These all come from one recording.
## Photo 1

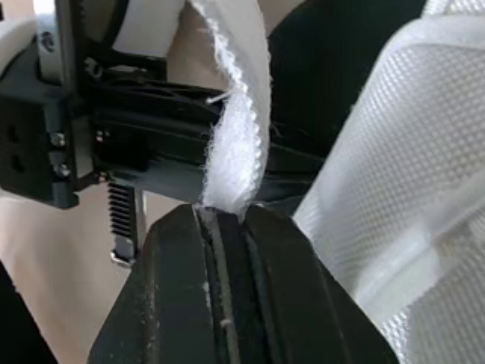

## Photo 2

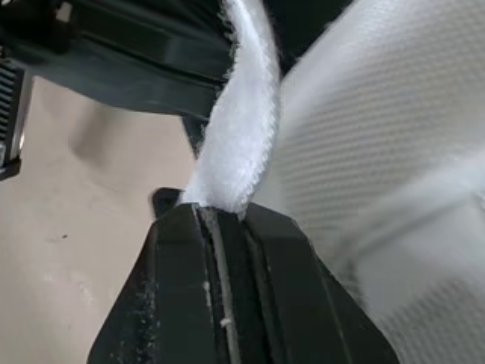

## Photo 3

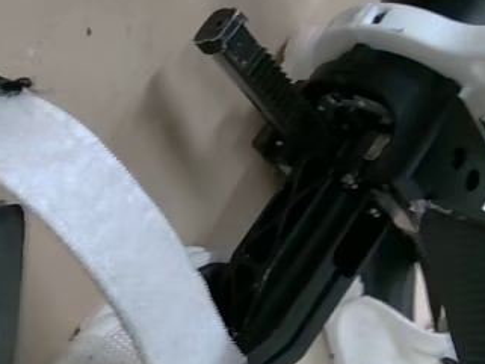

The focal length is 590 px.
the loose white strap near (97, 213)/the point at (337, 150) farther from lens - The point at (337, 150).
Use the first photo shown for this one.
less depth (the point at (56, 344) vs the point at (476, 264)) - The point at (476, 264).
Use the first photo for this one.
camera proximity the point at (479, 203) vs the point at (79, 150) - The point at (479, 203).
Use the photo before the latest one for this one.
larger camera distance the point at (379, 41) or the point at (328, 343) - The point at (379, 41).
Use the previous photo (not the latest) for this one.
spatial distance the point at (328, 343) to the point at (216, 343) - 0.5 inches.
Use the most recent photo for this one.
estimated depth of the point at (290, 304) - 5.9 inches.
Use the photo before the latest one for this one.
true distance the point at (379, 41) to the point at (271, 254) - 2.0 inches.
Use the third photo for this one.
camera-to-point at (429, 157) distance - 6.1 inches.
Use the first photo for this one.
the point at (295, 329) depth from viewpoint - 2.5 inches.
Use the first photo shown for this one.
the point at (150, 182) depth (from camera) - 7.0 inches.
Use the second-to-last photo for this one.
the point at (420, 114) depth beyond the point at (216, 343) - 1.7 inches.
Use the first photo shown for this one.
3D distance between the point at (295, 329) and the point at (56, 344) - 11.6 inches.
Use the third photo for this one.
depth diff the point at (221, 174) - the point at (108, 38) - 2.1 inches.
